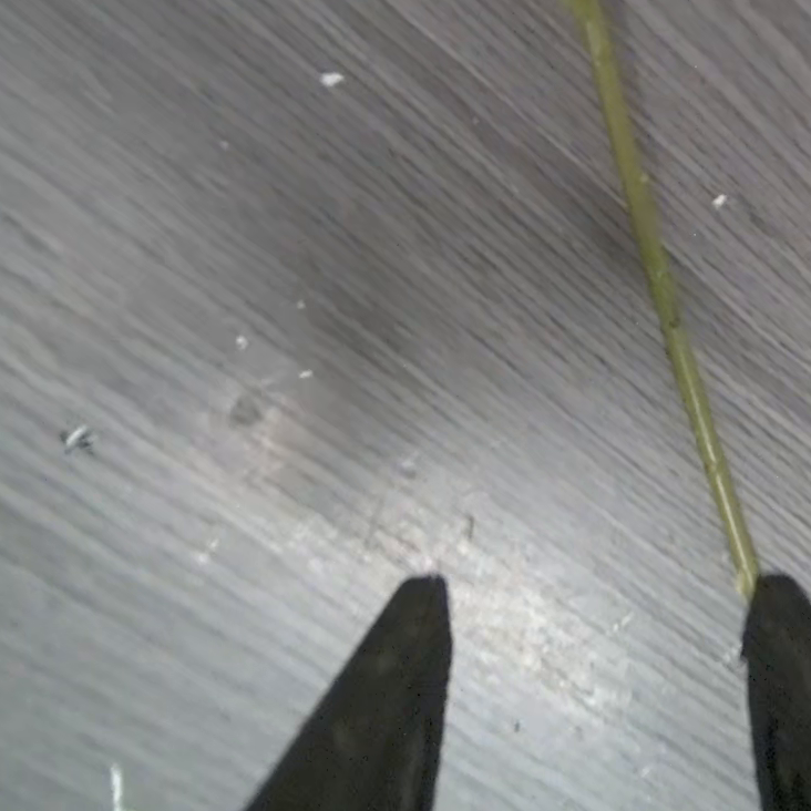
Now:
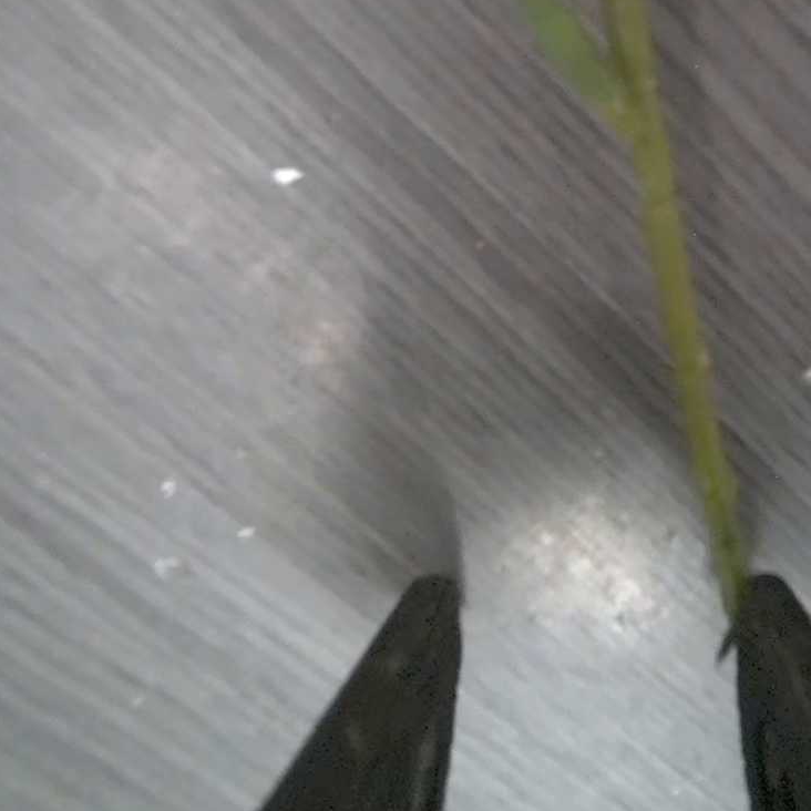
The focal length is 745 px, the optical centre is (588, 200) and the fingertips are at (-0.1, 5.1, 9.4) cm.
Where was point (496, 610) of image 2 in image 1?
[507, 422]
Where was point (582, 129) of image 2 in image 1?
[542, 29]
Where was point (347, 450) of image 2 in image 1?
[383, 294]
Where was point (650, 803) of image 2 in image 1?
[637, 580]
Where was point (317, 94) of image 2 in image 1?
[352, 15]
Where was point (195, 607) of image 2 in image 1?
[262, 446]
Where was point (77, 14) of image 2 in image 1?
out of view
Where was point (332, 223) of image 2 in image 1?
[366, 112]
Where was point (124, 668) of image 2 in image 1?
[203, 512]
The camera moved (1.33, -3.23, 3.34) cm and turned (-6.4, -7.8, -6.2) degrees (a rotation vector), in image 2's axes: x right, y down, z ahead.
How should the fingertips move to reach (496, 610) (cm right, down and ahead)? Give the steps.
In image 1: (507, 422)
Lens distortion: small
Corrected for the turn = (507, 422) rotated by (6.4, 7.8, 6.2) degrees = (591, 329)
Disparity in y = 329 - 610 = -281 px
Pixels from centre = 329 - 200 = 129 px
Depth = (focal length × move down - pixels from centre × move ahead) / disparity = (745 × (-3.23) - 129 × 3.34) / (-281) = (-2406.35 - 430.86) / (-281) = -2837.21 / (-281) = 10.1 cm
Right of the camera ≈ -1.3 cm
Down from the camera ≈ 5.2 cm
Offset = (right, down, depth) - fingertips = (-1.3, 5.2, 10.1) - (-0.1, 5.1, 9.4) = (-1.2, 0.1, 0.7) cm
Between the fingers? maybe
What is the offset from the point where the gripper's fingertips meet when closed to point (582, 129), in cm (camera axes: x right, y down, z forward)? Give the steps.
In image 1: (542, 29)
Lens distortion: small
Corrected for the turn = (542, 29) rotated by (6.4, 7.8, 6.2) degrees = (668, -60)
Disparity in y = -60 - 129 = -189 px
Pixels from centre = -60 - 200 = -260 px
Depth = (focal length × move down - pixels from centre × move ahead) / disparity = (745 × (-3.23) - (-260) × 3.34) / (-189) = (-2406.35 - (-868.4)) / (-189) = -1537.95 / (-189) = 8.1 cm
Right of the camera = (x - centre x) × depth / focal length = (582 - 588) × 8.1 / 745 = -0.1 cm
Down from the camera = (y - centre y) × depth / focal length = (129 - 200) × 8.1 / 745 = -0.8 cm
Offset = (right, down, depth) - fingertips = (-0.1, -0.8, 8.1) - (-0.1, 5.1, 9.4) = (0.0, -5.9, -1.3) cm
Between the fingers? no
